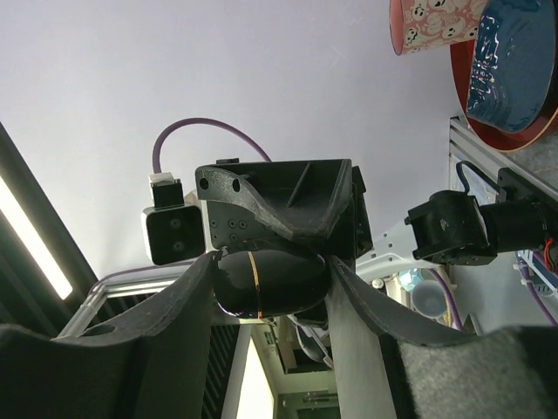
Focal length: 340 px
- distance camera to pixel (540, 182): 16.2 in
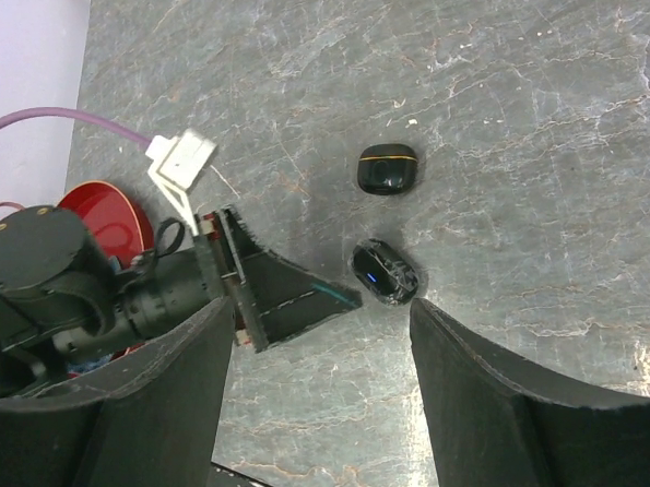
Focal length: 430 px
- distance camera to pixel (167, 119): 22.7 in
